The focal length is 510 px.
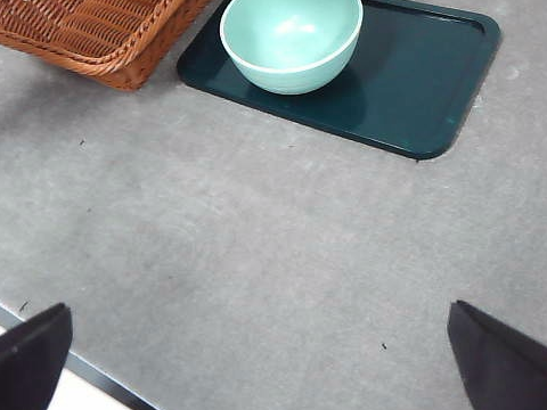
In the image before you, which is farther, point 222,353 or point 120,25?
point 120,25

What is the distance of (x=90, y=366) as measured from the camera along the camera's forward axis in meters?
0.370

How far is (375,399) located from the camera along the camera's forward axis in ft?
1.083

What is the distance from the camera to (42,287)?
403 mm

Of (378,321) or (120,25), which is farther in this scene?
(120,25)

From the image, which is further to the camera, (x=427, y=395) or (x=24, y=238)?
(x=24, y=238)

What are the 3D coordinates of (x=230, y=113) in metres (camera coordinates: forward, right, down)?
(0.466, -0.039, -0.084)

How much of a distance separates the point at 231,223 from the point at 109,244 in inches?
3.98

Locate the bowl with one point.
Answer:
[292,30]

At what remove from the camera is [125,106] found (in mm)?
488

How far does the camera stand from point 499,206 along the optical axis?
381mm

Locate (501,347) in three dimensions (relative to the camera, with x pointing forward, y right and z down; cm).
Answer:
(10.0, 4.3, 2.7)

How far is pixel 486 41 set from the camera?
1.479 ft

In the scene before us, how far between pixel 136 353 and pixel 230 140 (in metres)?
0.192

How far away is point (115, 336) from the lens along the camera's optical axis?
37.5cm

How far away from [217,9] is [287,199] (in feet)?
0.806

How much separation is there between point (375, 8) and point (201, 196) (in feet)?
0.833

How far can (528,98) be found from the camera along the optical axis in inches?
16.68
